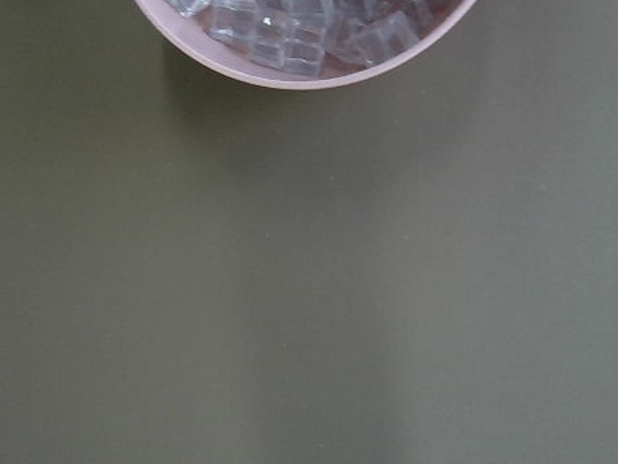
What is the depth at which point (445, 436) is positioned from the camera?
1.258ft

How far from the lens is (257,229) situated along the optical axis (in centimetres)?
39.5

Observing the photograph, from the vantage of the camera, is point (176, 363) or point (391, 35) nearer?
point (391, 35)

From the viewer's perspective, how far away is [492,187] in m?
0.370

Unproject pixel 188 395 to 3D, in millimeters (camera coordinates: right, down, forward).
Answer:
(-77, 105, 409)

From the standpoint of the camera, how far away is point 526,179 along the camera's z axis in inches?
14.43

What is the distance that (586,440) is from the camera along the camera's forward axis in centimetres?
37.0

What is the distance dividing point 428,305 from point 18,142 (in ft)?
0.948

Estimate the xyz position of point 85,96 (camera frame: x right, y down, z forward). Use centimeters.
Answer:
(-14.7, -8.9, 40.9)

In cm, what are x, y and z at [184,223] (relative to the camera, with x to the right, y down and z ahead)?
(-8.0, -0.5, 40.3)

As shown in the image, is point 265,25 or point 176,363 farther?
point 176,363

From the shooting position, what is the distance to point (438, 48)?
370mm

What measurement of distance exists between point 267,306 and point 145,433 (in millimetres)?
117

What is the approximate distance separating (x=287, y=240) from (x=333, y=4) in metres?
0.144

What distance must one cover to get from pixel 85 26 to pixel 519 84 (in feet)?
0.915

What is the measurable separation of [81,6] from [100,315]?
0.671 feet

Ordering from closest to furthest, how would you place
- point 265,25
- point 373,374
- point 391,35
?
point 391,35 → point 265,25 → point 373,374

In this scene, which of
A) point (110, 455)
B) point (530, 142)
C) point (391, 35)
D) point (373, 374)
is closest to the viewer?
point (391, 35)

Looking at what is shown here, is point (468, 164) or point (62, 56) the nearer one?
point (468, 164)

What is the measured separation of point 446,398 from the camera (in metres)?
0.382

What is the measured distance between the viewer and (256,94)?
0.390 metres

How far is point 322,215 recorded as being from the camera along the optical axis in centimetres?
38.8

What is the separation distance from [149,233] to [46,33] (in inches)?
5.95
